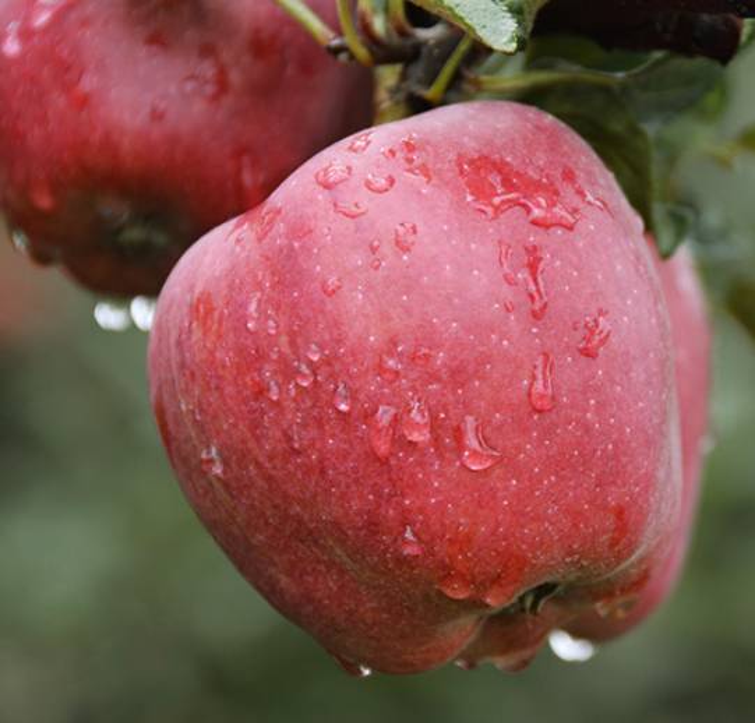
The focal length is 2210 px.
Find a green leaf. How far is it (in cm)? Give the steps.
Pixel: (607, 137)
Endpoints: (564, 87), (655, 217)
Span in the image = sqrt((655 - 564)^2 + (217 - 87)^2) = 159 px
Actual span ≈ 2.4 cm
Distance from the camera = focal length * actual span / span in the image = 2210 * 2.4 / 159 = 33.4 cm
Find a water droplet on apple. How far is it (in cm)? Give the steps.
Pixel: (512, 191)
Endpoints: (457, 166), (578, 218)
Span in the image = sqrt((578 - 457)^2 + (218 - 166)^2) = 132 px
Actual span ≈ 1.8 cm
Distance from the camera = focal length * actual span / span in the image = 2210 * 1.8 / 132 = 30.1 cm
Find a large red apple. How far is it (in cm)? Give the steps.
Pixel: (426, 391)
Endpoints: (422, 667), (434, 110)
Span in the image = sqrt((434 - 422)^2 + (667 - 110)^2) = 557 px
Actual span ≈ 7.5 cm
Distance from the camera = focal length * actual span / span in the image = 2210 * 7.5 / 557 = 29.8 cm
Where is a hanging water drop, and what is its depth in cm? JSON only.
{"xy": [542, 384], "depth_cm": 29.5}
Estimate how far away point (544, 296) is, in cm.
29.7
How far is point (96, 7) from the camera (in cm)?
33.2
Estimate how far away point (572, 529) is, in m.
0.298
